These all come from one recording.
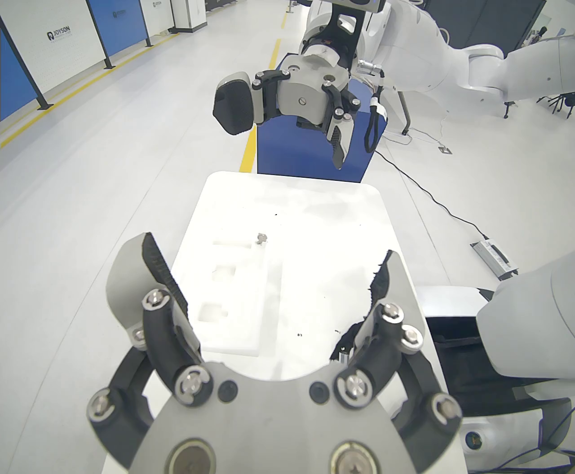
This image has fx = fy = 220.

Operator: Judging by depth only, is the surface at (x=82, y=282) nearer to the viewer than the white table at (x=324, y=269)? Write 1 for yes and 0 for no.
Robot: 0
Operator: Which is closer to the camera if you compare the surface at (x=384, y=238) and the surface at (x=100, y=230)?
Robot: The surface at (x=384, y=238)
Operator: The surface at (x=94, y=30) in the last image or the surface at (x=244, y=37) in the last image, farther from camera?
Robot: The surface at (x=244, y=37) in the last image
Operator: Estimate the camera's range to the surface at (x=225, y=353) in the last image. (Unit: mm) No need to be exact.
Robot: About 379 millimetres
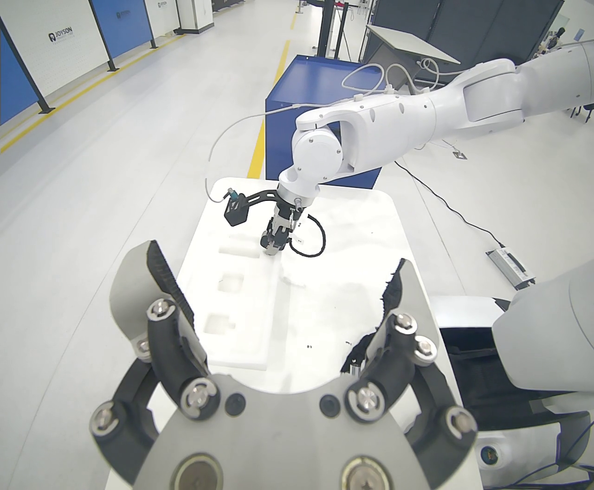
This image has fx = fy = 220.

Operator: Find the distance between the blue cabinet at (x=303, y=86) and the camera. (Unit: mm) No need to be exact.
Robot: About 804 millimetres
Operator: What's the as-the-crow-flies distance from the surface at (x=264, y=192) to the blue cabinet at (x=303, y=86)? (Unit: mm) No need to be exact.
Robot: About 641 millimetres
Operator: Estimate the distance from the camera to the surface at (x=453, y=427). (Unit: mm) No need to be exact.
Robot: About 61 millimetres
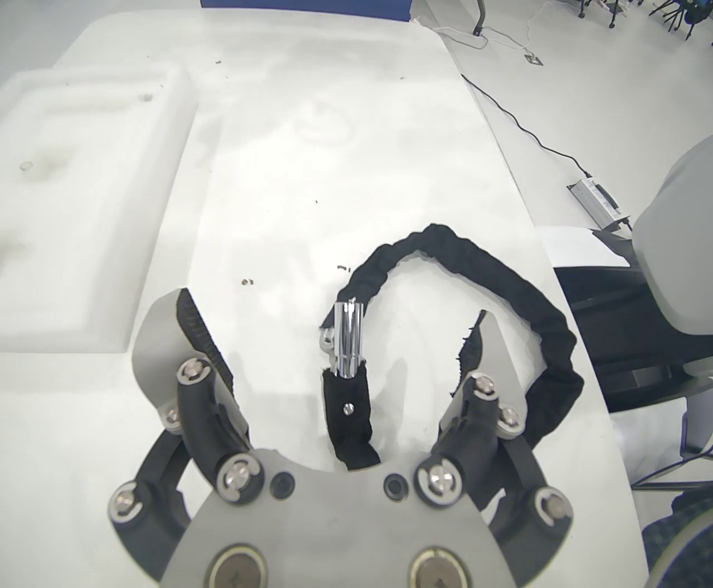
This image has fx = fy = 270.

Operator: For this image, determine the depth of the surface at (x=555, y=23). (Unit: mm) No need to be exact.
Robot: About 2228 millimetres
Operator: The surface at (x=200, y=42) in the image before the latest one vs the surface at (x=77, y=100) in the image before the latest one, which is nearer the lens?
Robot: The surface at (x=77, y=100) in the image before the latest one
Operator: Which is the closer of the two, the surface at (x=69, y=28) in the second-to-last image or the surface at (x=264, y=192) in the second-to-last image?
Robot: The surface at (x=264, y=192) in the second-to-last image
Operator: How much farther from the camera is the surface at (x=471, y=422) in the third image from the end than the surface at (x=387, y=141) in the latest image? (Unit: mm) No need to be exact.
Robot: 234 millimetres
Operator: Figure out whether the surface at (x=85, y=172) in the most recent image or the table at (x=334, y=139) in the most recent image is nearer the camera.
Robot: The surface at (x=85, y=172) in the most recent image
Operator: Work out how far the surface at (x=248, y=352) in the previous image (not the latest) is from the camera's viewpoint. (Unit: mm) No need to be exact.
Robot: About 389 millimetres
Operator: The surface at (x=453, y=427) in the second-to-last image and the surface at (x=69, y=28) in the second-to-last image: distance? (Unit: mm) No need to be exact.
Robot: About 4453 millimetres
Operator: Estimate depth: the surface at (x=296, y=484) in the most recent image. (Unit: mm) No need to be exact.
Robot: About 58 millimetres
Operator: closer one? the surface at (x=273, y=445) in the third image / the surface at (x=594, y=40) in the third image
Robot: The surface at (x=273, y=445) in the third image
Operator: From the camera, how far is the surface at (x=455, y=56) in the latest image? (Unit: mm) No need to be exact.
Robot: About 1647 millimetres
